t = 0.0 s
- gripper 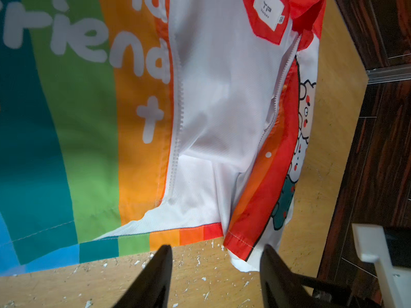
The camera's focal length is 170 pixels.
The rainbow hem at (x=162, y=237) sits 21 centimetres from the camera.
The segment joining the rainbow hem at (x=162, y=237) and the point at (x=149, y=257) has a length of 3 centimetres.
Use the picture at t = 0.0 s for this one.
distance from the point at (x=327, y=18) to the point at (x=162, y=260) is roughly 50 centimetres
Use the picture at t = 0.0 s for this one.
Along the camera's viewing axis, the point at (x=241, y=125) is 22 centimetres out.
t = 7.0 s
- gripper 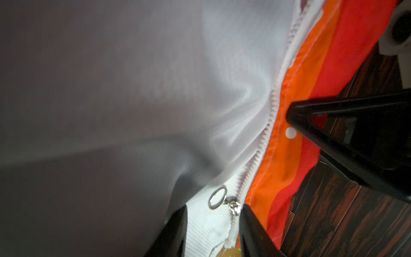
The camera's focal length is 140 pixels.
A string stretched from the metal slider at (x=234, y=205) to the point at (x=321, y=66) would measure 13 centimetres.
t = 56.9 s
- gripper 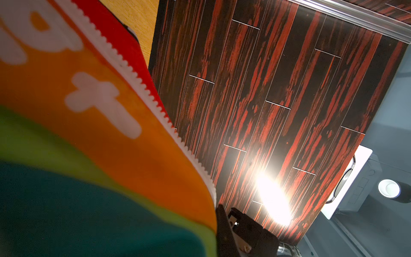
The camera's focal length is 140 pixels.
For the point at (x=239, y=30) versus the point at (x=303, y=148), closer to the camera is the point at (x=239, y=30).
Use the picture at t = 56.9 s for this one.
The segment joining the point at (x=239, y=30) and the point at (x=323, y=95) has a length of 42 centimetres.
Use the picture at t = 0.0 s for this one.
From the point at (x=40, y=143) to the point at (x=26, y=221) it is 6 centimetres.
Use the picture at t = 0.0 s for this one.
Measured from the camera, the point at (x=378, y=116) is 55 centimetres away.
